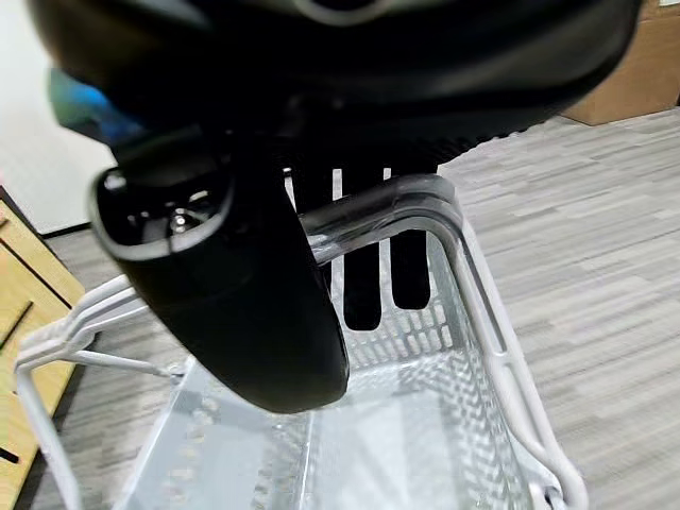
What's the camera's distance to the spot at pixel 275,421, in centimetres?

38.3cm

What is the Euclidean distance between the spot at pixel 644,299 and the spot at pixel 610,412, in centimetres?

37.5cm

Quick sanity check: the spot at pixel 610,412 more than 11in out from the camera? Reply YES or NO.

YES

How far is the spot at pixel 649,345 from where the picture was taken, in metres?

0.722m

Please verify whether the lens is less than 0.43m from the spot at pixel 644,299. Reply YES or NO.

NO

